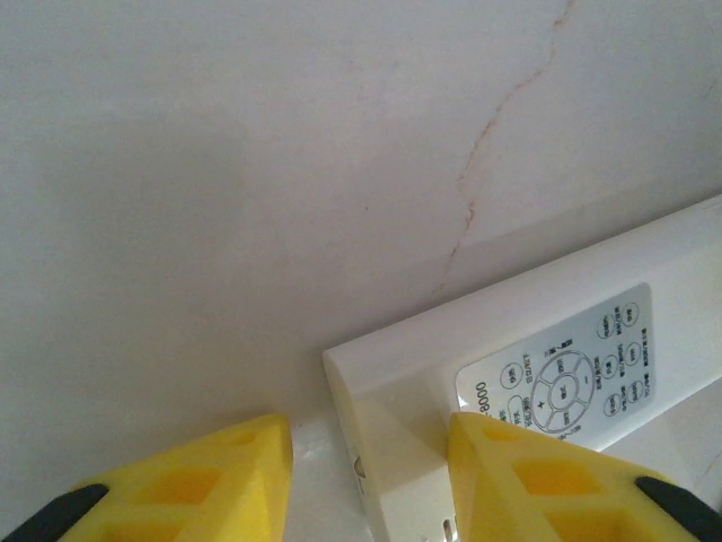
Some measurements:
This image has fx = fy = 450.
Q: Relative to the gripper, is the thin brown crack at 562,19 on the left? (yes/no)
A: No
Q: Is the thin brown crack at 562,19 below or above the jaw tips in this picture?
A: Above
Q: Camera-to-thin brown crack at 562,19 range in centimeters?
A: 10.7
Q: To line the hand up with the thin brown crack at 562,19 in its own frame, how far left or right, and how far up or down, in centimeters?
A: right by 4.7, up by 8.1
